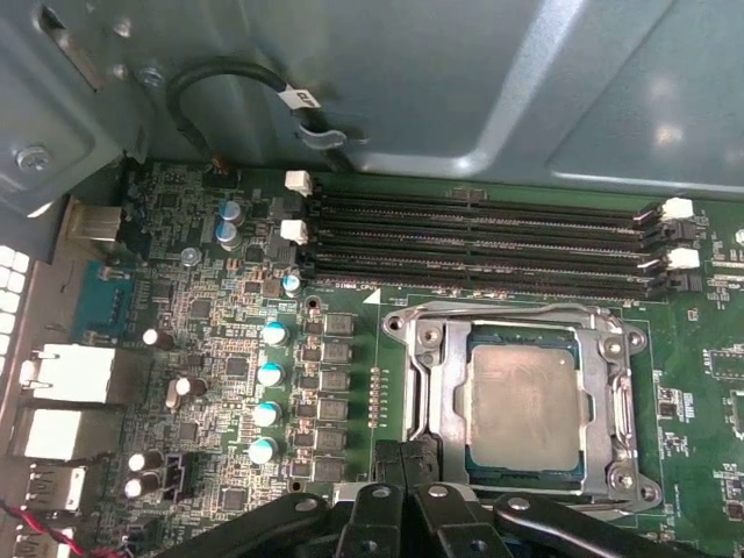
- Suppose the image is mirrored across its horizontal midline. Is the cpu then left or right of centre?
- Right
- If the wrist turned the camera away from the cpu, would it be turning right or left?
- Left
